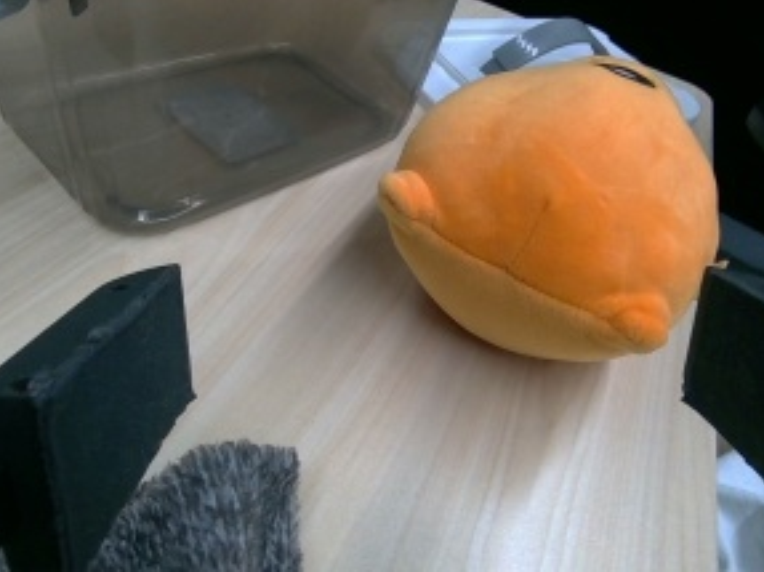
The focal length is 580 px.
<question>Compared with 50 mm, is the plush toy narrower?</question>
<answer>no</answer>
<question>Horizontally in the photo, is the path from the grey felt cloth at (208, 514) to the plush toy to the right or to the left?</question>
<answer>right</answer>
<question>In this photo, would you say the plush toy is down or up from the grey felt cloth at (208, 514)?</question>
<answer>up</answer>
